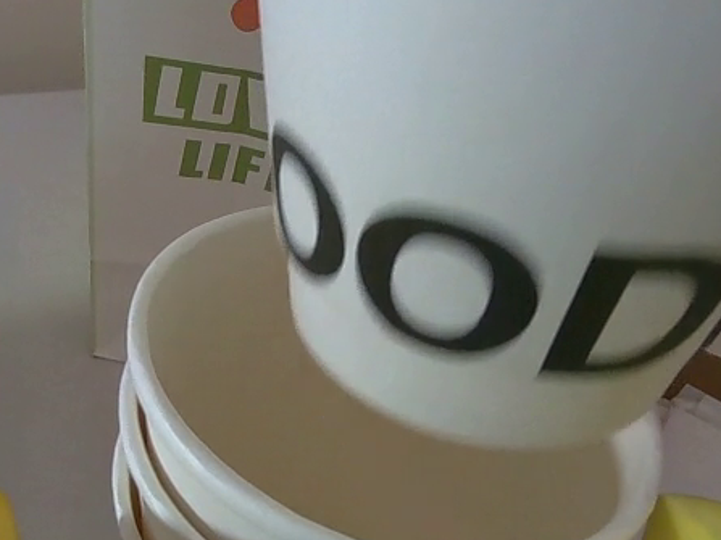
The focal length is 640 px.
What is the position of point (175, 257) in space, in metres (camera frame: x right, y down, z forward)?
(-0.032, -0.002, 0.109)

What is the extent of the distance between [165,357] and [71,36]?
58.8 cm

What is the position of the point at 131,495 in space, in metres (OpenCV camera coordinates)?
(-0.037, 0.037, 0.099)

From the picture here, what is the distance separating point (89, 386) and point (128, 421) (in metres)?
0.189

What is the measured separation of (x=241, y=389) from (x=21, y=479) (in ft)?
0.473

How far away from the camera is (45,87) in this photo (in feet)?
1.940

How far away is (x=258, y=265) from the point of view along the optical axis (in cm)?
12.5

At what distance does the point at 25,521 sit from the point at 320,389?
0.142m

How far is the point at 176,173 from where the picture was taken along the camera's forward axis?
0.238 metres

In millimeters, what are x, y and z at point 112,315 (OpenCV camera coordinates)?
(-107, 20, 267)

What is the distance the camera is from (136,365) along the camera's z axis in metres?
0.086

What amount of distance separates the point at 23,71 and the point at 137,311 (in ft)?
1.903

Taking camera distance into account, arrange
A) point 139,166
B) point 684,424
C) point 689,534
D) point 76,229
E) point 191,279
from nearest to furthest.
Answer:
1. point 689,534
2. point 191,279
3. point 139,166
4. point 684,424
5. point 76,229

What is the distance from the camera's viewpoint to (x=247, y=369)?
12.7 cm

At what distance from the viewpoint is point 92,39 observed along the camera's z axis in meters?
0.209

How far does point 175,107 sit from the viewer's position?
0.739ft

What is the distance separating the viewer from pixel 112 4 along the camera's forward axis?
8.04 inches

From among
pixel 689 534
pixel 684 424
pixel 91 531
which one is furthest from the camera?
pixel 684 424

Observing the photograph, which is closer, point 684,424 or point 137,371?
point 137,371

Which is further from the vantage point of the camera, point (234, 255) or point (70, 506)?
point (70, 506)

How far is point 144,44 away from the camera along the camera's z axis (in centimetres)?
21.2

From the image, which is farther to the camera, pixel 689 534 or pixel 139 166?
pixel 139 166

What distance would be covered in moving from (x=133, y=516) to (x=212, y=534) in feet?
0.087
